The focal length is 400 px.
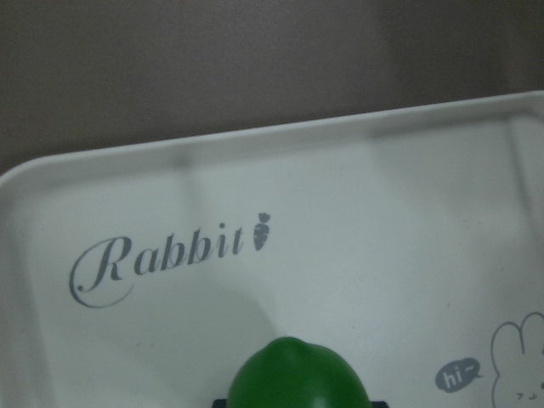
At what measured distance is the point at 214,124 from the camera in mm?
179

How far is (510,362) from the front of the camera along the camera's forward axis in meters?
0.22

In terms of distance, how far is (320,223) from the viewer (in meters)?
0.19

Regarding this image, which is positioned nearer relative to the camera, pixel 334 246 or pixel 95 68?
pixel 95 68

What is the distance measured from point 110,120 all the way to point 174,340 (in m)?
0.10

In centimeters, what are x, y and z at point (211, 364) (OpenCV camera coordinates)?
(-2.7, 7.0, 17.6)

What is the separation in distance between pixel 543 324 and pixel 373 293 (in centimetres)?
11.0

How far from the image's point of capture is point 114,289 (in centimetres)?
16.6

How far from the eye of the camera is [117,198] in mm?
167

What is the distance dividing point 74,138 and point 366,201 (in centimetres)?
13.5

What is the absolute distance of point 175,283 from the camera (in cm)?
17.2

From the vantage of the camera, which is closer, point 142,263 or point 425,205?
point 142,263

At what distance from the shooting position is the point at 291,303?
186 millimetres

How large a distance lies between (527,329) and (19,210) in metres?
0.26

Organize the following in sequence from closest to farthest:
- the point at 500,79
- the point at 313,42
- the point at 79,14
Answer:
the point at 79,14, the point at 313,42, the point at 500,79

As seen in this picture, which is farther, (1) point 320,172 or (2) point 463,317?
(2) point 463,317

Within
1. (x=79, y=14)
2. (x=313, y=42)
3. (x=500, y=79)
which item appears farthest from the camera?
(x=500, y=79)

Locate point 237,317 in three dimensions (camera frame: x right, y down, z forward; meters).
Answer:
(-0.016, 0.050, 0.179)

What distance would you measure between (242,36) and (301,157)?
62mm

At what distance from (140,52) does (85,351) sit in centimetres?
12.8

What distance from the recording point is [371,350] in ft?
0.64

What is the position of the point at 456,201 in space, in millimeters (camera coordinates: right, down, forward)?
(98, -2, 210)

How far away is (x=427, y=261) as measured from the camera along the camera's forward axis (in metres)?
0.20
